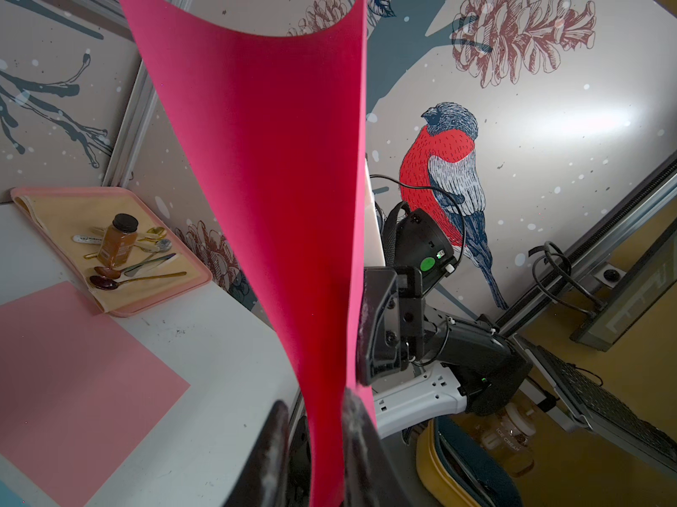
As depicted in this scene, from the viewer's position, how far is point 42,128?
552 millimetres

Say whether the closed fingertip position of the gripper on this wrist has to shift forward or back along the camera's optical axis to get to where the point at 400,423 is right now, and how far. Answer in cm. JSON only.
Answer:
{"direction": "forward", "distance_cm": 35.8}

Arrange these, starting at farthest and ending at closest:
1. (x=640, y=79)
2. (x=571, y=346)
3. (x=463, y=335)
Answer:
(x=571, y=346), (x=640, y=79), (x=463, y=335)

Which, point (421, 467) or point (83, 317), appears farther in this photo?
point (421, 467)

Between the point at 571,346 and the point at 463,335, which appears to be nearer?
the point at 463,335

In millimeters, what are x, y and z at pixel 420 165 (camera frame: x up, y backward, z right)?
(182, -645, 177)

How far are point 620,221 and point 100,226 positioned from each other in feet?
3.59

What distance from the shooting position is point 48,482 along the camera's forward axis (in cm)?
31.3

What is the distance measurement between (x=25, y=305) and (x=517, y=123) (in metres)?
0.94

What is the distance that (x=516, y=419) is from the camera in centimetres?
76.7

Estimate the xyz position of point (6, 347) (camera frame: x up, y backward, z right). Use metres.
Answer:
(-0.126, -0.371, -0.477)

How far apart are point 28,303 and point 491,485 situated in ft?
3.35

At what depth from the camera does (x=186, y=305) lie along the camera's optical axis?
630mm

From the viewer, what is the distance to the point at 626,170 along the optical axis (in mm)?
592

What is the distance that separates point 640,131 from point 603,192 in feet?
0.36

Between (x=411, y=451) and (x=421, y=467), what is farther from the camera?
(x=411, y=451)

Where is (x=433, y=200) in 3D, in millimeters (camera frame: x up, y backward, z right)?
(113, -663, 209)

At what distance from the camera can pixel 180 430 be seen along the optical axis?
0.44 meters

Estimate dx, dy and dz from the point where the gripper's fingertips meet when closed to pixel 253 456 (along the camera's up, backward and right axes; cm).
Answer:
(0.2, 2.7, -1.3)

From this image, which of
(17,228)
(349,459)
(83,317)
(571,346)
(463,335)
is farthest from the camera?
(571,346)

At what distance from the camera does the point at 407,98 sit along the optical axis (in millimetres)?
611

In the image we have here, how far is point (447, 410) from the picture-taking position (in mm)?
443

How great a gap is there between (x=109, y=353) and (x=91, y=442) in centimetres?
13.5

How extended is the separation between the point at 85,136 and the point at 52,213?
21.3cm

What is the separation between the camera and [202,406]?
1.613ft

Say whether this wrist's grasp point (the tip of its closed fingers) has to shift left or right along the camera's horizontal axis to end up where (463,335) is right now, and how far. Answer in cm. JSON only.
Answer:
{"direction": "right", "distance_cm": 16.0}

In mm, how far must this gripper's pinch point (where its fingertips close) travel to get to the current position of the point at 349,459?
22
